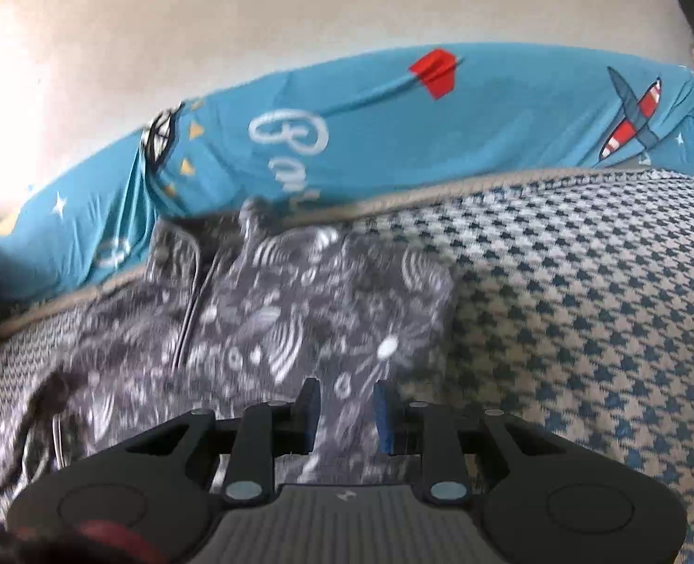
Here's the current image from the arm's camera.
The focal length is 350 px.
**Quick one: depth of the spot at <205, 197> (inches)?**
Its depth is about 15.0 in.

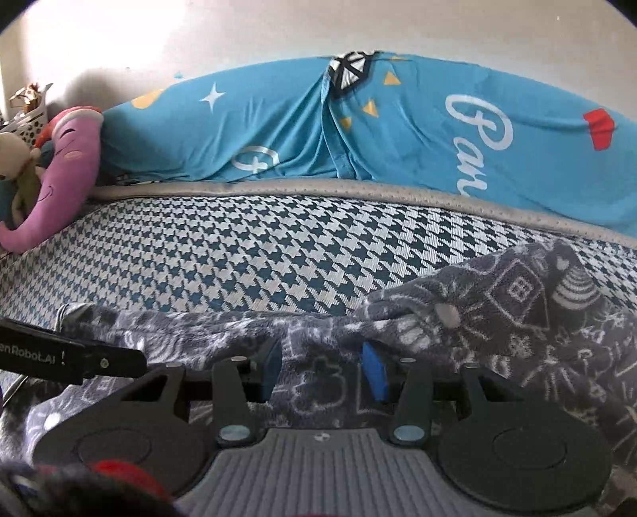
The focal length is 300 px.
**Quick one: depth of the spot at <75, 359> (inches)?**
Its depth is about 3.9 in.

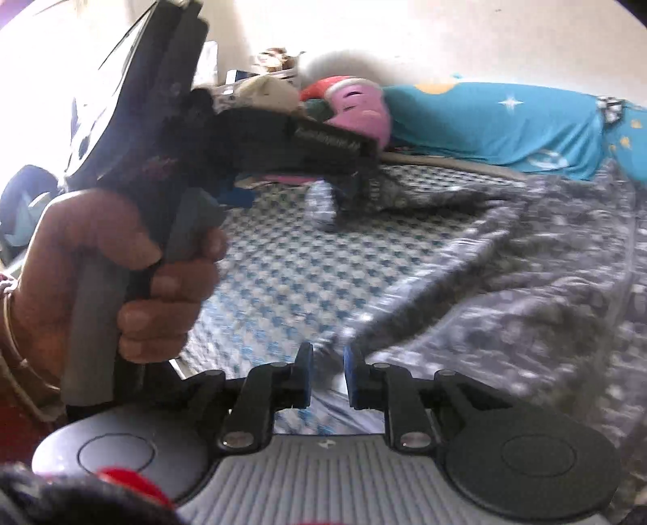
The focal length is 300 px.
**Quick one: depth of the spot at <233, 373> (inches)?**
Its depth is about 9.9 in.

